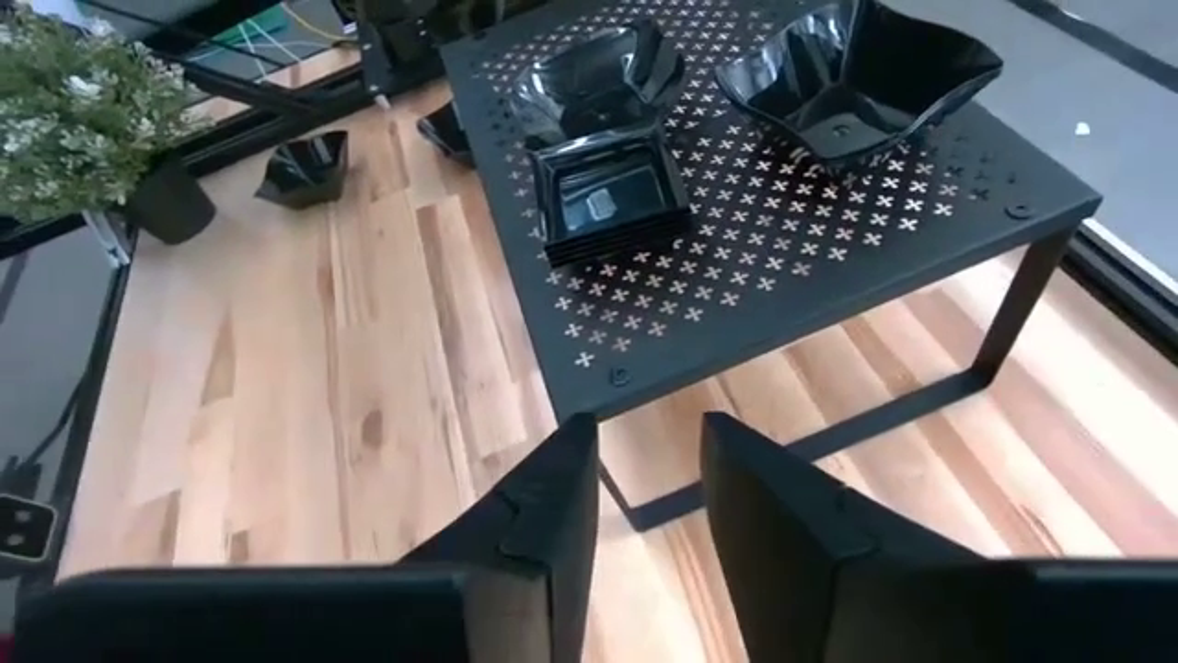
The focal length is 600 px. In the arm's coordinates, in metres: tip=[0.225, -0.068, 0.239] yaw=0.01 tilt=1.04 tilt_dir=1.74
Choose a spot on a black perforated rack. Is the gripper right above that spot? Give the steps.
Black perforated rack: at (831, 203)
Going straight down, the gripper lands: below the image
Gap right in the image ≈ 0.068 m
Gap up in the image ≈ 0.150 m
Image right, in the arm's axes = (cos(yaw), sin(yaw)) = (cos(0.01), sin(0.01)) = (1.000, 0.010)
Image up, in the arm's axes = (-sin(yaw), cos(yaw)) = (-0.010, 1.000)
Move = gap right × image right + gap up × image up = 0.068 × (1.000, 0.010) + 0.150 × (-0.010, 1.000) = (0.067, 0.151) m
Goal = tip + move = (0.225, -0.068) + (0.067, 0.151) = (0.292, 0.083) m
Length of the move = √(0.067² + 0.151²) = 0.165 m
Lined up (within 0.02 m)? 0.165 ≥ 0.02, so no
